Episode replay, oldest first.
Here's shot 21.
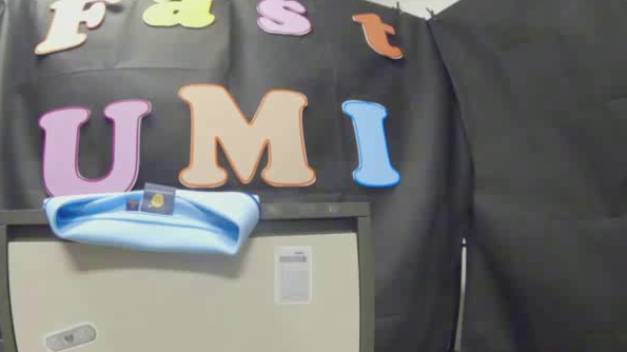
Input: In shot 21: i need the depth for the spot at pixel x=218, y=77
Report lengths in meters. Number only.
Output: 0.690
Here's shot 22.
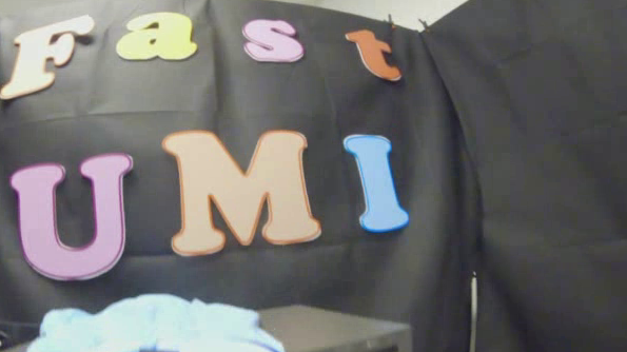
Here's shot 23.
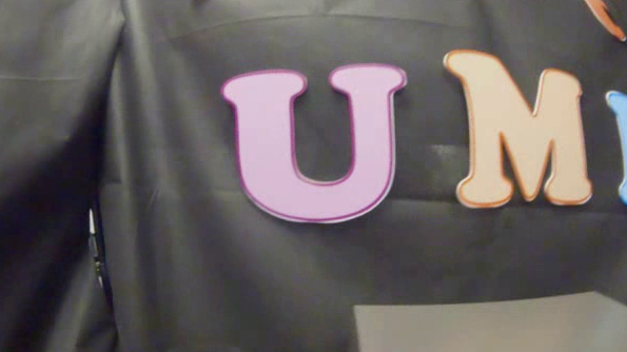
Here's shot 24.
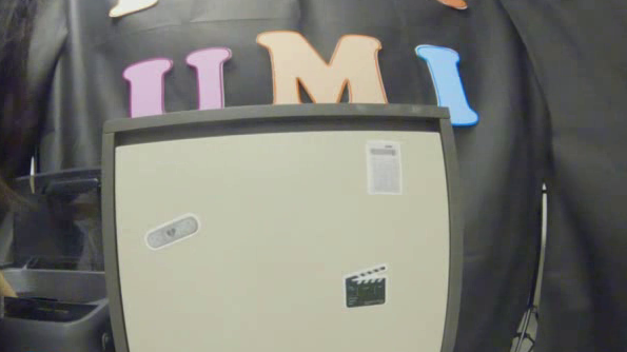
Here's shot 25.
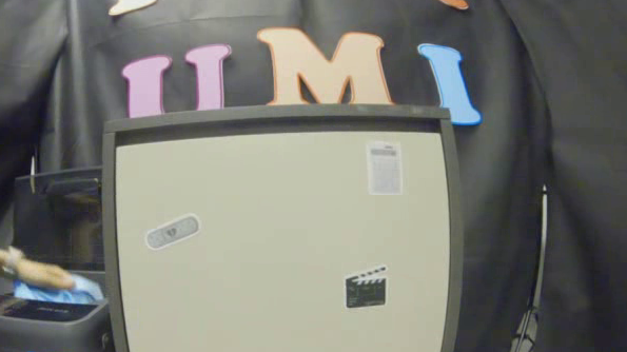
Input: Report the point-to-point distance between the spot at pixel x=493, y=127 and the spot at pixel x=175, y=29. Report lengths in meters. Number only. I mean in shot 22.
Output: 0.839
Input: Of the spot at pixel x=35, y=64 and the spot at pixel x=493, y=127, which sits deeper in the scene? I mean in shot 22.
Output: spot at pixel x=493, y=127
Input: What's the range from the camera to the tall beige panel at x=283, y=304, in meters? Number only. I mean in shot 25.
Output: 0.265
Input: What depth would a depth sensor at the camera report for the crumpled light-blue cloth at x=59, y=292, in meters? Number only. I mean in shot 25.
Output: 0.335
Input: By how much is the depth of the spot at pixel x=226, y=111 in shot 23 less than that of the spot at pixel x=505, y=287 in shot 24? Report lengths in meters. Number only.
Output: 0.177
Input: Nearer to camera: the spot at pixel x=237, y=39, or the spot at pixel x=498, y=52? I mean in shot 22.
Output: spot at pixel x=237, y=39
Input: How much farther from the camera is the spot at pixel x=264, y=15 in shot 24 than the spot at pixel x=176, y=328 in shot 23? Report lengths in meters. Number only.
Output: 0.162
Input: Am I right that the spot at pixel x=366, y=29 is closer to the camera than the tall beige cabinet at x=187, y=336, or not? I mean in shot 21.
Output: No
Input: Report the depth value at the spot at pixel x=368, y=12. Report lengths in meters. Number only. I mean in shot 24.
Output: 0.761
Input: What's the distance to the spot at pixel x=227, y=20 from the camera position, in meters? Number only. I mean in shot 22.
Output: 0.746
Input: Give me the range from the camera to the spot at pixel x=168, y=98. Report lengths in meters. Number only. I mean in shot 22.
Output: 0.607
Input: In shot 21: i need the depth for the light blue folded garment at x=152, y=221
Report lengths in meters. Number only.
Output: 0.219
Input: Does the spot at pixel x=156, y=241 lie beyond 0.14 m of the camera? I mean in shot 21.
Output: Yes
